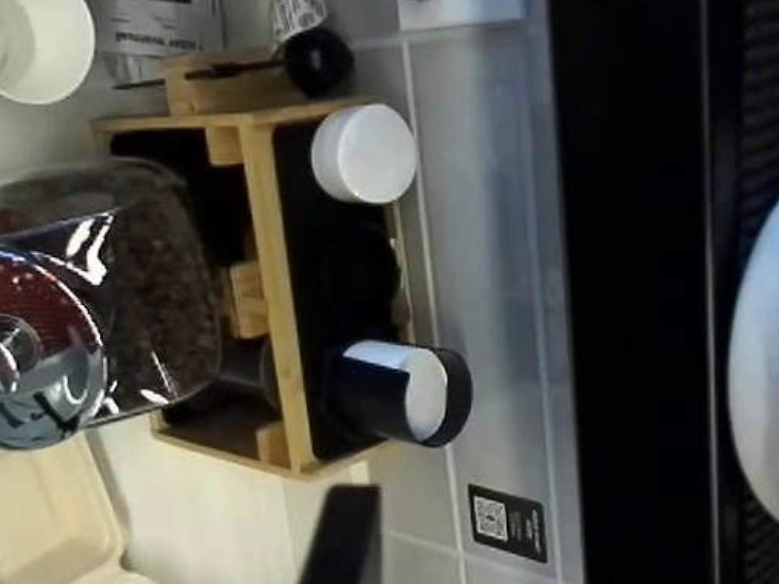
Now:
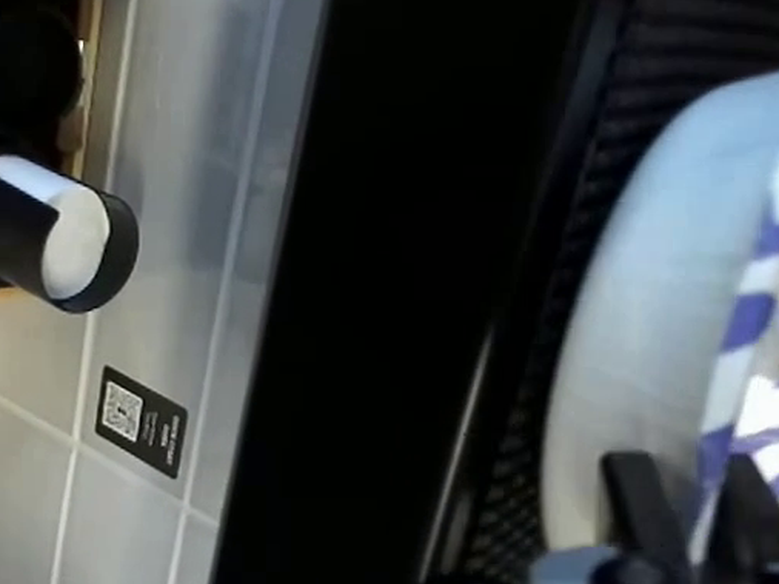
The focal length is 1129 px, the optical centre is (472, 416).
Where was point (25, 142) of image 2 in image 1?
[372, 327]
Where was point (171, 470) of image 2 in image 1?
[541, 556]
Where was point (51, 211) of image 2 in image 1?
[403, 374]
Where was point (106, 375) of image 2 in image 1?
[471, 491]
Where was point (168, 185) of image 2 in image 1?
[481, 327]
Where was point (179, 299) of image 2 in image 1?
[512, 415]
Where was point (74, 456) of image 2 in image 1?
[462, 565]
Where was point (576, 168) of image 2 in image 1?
[730, 255]
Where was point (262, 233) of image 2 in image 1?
[563, 343]
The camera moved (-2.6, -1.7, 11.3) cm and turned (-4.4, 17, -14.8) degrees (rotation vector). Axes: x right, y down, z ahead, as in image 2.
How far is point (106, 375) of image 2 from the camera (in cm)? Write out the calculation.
Match in image 1: (471, 491)
Lens distortion: small
Without the rotation = (471, 491) rotated by (4.4, -17, 14.8) degrees = (121, 358)
Disparity in y = 358 - 375 = -17 px
Pixels from centre = 358 - 416 = -58 px
Depth = (focal length * move down - pixels from centre * move ahead) / disparity = (1129 * (-1.7) - (-58) * 11.3) / (-17) = (-1919.3 - (-655.4)) / (-17) = -1263.9 / (-17) = 74.3 cm
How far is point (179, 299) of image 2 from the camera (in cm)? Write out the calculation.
Match in image 1: (512, 415)
Lens distortion: small
Without the rotation = (512, 415) rotated by (4.4, -17, 14.8) degrees = (184, 293)
Disparity in y = 293 - 299 = -6 px, too small to triangulate
Estimated depth ~ 68.6 cm
